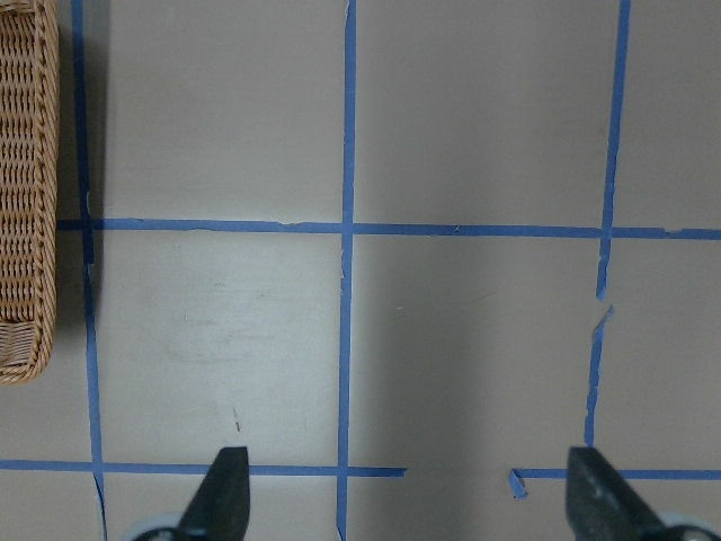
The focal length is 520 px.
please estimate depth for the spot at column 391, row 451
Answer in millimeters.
509
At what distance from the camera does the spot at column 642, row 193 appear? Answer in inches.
18.9
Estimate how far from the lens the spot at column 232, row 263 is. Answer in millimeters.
484
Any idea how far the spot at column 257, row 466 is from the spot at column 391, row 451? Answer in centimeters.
13.1
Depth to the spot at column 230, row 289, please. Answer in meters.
0.487
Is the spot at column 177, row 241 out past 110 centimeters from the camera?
No
